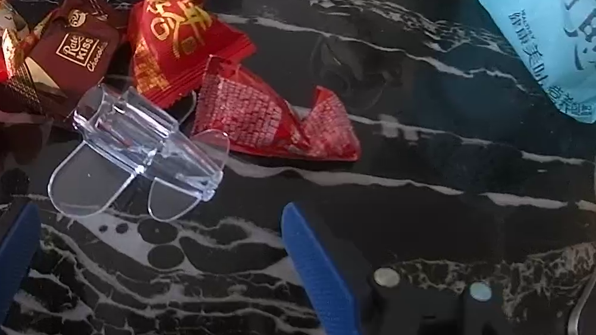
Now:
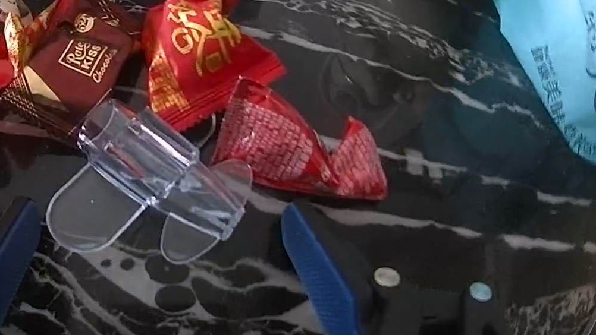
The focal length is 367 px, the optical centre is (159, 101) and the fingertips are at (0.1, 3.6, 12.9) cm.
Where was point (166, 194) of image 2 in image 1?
[150, 161]
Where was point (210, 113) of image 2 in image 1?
[189, 90]
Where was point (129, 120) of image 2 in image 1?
[116, 100]
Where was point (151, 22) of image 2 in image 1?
[134, 16]
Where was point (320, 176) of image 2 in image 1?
[291, 139]
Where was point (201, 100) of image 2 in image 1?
[180, 80]
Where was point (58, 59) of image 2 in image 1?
[56, 50]
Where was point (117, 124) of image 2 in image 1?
[107, 106]
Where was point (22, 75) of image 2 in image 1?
[24, 66]
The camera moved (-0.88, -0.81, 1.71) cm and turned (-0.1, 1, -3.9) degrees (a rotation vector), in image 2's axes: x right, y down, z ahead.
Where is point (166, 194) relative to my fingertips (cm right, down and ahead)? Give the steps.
In image 1: (150, 161)
Lens distortion: small
With the camera's turn undone = (150, 161) rotated by (0.1, -1, 3.9) degrees = (140, 159)
Disparity in y = 159 - 194 = -35 px
Pixels from centre = 159 - 101 = 58 px
Depth = (focal length * move down - pixels from centre * move ahead) / disparity = (367 * (-0.81) - 58 * 1.71) / (-35) = (-297.27 - 99.18) / (-35) = -396.45 / (-35) = 11.3 cm
Right of the camera = (x - centre x) * depth / focal length = (166 - 159) * 11.3 / 367 = 0.2 cm
Down from the camera = (y - centre y) * depth / focal length = (194 - 101) * 11.3 / 367 = 2.9 cm
From the fingertips = (right, down, depth) - fingertips = (0.2, 2.9, 11.3) - (0.1, 3.6, 12.9) = (0.1, -0.7, -1.6) cm
Would closing now pinch that exact spot? maybe
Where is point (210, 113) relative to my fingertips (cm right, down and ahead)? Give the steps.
In image 1: (189, 90)
Lens distortion: small
With the camera's turn undone = (189, 90) rotated by (0.1, -1, 3.9) degrees = (183, 91)
Disparity in x = 183 - 210 = -27 px
Pixels from centre = 183 - 159 = 24 px
Depth = (focal length * move right - pixels from centre * move ahead) / disparity = (367 * (-0.88) - 24 * 1.71) / (-27) = (-322.96 - 41.04) / (-27) = -364 / (-27) = 13.5 cm
Right of the camera = (x - centre x) * depth / focal length = (210 - 159) * 13.5 / 367 = 1.9 cm
Down from the camera = (y - centre y) * depth / focal length = (113 - 101) * 13.5 / 367 = 0.4 cm
From the fingertips = (right, down, depth) - fingertips = (1.9, 0.4, 13.5) - (0.1, 3.6, 12.9) = (1.8, -3.2, 0.6) cm
Would closing now pinch that exact spot? no
